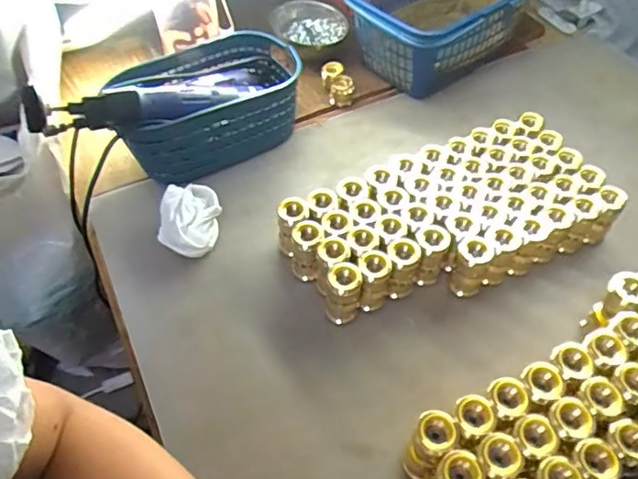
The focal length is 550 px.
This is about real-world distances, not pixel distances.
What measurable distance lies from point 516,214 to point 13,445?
46.6 centimetres

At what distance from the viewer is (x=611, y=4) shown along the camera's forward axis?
1076mm

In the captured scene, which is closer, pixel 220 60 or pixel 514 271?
pixel 514 271

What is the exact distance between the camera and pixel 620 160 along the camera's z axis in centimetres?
67.2

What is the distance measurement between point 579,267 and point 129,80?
1.760 feet

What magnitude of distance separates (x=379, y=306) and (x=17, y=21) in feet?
1.999

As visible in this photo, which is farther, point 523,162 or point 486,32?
point 486,32

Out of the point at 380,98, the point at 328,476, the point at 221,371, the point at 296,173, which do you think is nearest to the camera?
the point at 328,476

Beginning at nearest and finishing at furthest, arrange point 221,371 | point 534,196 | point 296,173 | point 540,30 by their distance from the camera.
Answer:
point 221,371 → point 534,196 → point 296,173 → point 540,30

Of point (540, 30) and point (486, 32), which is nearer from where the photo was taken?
point (486, 32)

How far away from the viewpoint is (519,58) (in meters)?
0.798

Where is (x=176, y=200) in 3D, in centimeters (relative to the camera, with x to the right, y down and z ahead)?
(-15.0, -4.1, 58.0)

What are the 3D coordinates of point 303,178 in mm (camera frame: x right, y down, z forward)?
(-18, -75, 673)

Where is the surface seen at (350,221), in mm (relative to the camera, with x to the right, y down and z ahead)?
(31, -18, 545)

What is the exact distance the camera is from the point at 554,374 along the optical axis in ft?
1.403

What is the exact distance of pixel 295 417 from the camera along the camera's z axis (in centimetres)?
47.2

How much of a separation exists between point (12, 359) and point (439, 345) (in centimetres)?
36.1

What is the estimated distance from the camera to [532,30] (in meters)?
0.835

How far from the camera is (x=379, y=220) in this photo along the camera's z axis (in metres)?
0.548

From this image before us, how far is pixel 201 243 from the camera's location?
0.566 m

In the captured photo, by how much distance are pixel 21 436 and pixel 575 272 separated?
52.6 centimetres

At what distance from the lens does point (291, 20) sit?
0.787 meters

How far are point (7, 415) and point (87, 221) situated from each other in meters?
0.367
